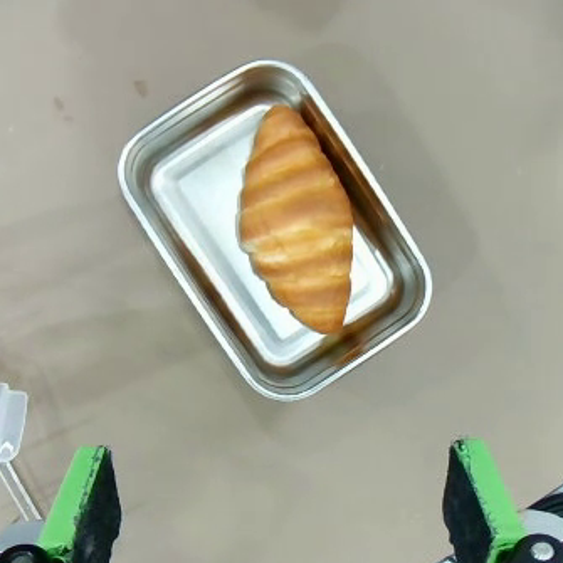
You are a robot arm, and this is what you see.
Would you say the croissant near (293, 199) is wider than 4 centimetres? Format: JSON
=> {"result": true}
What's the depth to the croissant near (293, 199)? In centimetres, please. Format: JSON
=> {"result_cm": 35.8}
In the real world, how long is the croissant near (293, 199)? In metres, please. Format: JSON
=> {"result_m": 0.129}
